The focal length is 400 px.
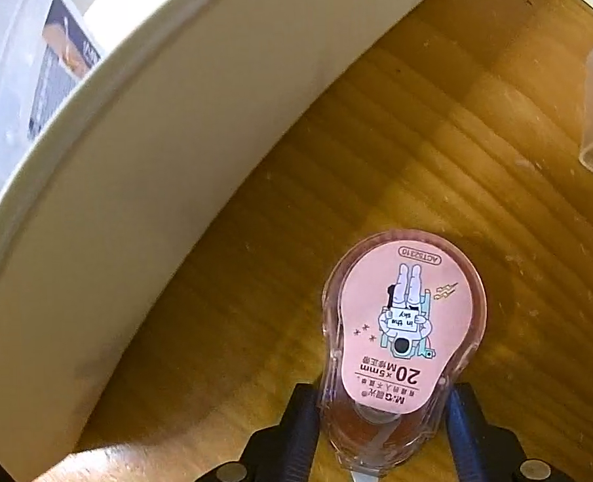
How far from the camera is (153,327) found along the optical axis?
5.24 inches

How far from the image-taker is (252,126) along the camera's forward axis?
11.4 centimetres

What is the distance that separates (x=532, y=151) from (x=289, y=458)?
13.6cm

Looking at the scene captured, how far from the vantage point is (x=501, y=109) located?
0.139 metres

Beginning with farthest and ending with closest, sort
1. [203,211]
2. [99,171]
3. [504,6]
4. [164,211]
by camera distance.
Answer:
[504,6]
[203,211]
[164,211]
[99,171]

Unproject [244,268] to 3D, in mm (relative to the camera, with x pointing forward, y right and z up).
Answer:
(134, -18, -9)

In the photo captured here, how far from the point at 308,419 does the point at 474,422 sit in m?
0.043

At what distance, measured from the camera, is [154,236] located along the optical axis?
0.343 feet

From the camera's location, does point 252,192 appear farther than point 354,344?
Yes

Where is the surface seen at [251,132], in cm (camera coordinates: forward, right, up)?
(11.7, -1.4, 3.2)

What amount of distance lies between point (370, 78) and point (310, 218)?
0.200 ft

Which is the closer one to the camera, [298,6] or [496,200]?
[298,6]

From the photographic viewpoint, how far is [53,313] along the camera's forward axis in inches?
3.02

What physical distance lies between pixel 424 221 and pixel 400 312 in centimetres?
4.1

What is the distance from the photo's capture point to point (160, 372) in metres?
0.130

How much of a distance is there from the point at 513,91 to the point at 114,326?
168mm

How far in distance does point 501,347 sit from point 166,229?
11.2cm

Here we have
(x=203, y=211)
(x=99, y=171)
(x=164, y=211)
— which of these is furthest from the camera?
(x=203, y=211)

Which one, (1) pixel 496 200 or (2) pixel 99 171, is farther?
(1) pixel 496 200

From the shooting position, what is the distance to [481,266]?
0.126 m

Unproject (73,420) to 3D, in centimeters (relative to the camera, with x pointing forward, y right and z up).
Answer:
(11.1, -7.9, -5.5)

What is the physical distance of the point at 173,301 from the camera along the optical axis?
134 millimetres

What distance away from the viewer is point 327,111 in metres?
0.144
